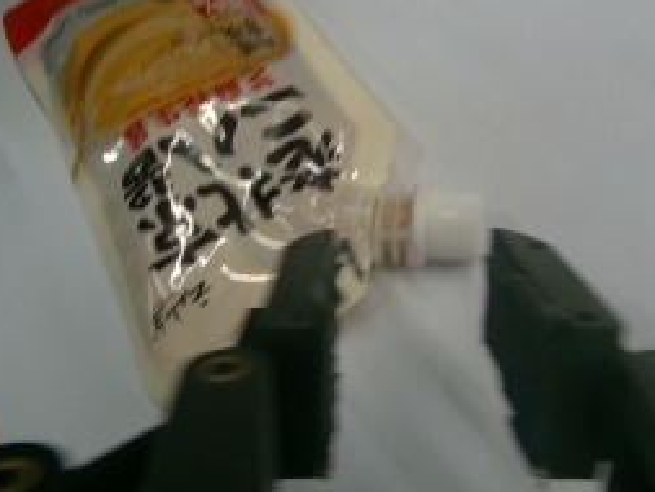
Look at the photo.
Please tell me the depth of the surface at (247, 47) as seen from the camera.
17.5 cm
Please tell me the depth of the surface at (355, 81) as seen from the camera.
17.8 cm
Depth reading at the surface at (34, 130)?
19.4 cm
